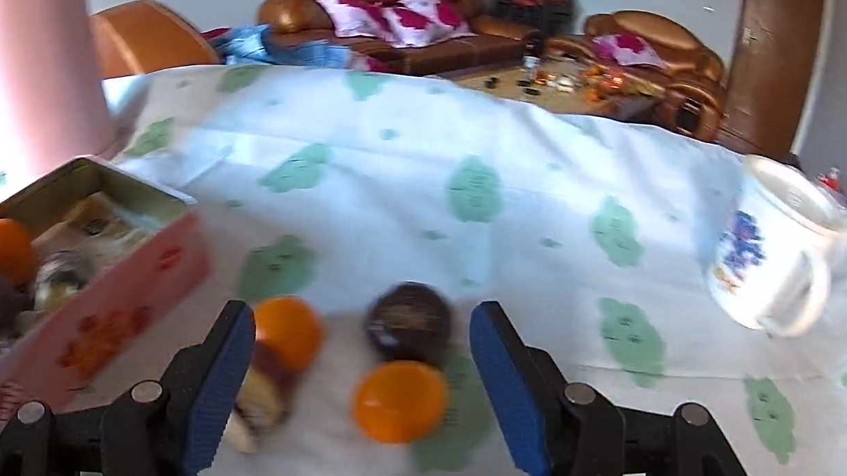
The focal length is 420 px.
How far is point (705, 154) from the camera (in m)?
0.290
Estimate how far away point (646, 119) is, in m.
1.749
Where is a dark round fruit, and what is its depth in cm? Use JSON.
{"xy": [411, 331], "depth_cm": 18.8}
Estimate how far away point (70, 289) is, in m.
0.180
